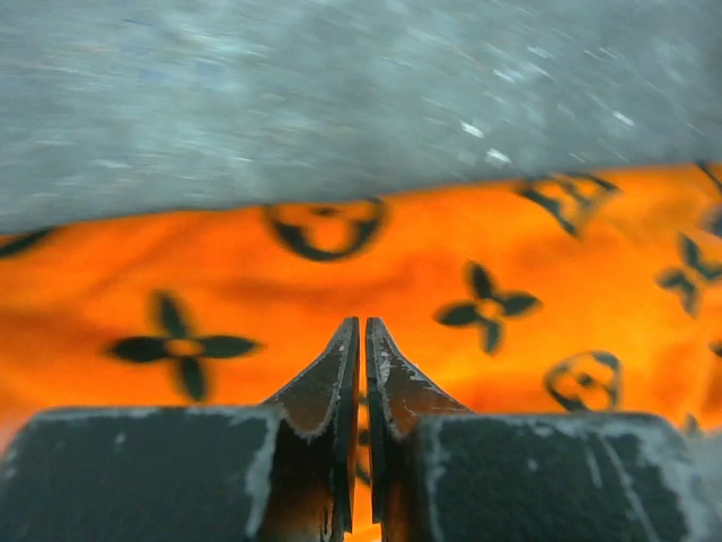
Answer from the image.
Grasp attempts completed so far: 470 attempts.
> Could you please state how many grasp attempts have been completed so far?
470 attempts
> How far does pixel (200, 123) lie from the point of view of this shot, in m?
~0.225 m
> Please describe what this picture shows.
The picture shows a dark two-fingered gripper in front of a bright orange fabric with a dark floral and circular pattern, lying on a grey surface.
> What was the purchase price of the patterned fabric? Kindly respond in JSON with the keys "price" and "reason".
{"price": null, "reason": "The price cannot be determined from the photograph."}
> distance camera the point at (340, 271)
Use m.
~0.215 m
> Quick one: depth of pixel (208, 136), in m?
~0.227 m
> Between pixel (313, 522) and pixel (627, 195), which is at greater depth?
pixel (627, 195)
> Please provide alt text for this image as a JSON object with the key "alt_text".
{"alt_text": "Gripper fingers over an orange patterned cloth on a grey surface"}
